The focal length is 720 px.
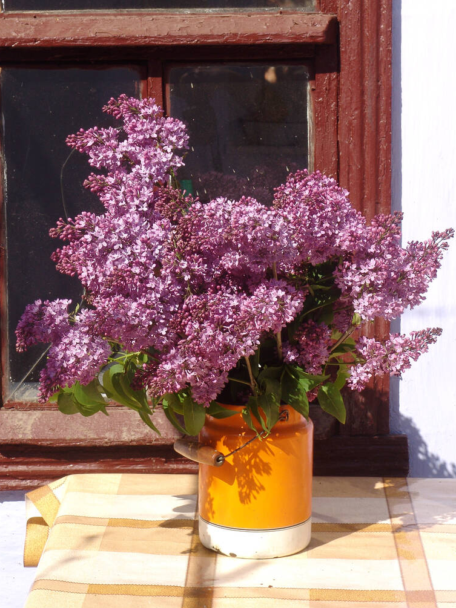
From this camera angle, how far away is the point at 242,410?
1.28m

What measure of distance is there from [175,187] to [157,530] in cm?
70

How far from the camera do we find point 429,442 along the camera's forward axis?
198cm

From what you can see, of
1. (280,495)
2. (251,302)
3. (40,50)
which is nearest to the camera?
(251,302)

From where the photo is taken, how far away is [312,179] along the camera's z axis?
1.22m

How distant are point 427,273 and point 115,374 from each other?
0.59 meters

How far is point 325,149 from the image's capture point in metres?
1.89

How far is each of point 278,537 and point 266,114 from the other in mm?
1104

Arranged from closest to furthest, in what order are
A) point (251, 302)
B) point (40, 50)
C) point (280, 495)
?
point (251, 302), point (280, 495), point (40, 50)

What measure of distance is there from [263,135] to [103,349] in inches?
36.6

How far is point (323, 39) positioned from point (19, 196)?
0.89m

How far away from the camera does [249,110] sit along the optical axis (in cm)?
191

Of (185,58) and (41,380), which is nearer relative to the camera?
(41,380)

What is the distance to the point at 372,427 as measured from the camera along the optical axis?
6.35 ft

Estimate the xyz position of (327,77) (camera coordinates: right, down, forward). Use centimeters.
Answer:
(26, -59, 188)

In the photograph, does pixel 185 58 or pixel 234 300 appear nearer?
pixel 234 300

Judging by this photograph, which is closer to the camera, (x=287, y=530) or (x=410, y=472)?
(x=287, y=530)

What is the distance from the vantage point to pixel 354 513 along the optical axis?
1554mm

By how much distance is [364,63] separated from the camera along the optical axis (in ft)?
6.10

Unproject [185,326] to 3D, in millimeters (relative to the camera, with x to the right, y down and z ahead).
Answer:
(-67, 35, 1121)

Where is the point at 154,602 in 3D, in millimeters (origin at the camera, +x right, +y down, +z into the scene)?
(-122, 495, 1195)

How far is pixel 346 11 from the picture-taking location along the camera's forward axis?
6.06 ft

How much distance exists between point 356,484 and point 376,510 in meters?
0.15
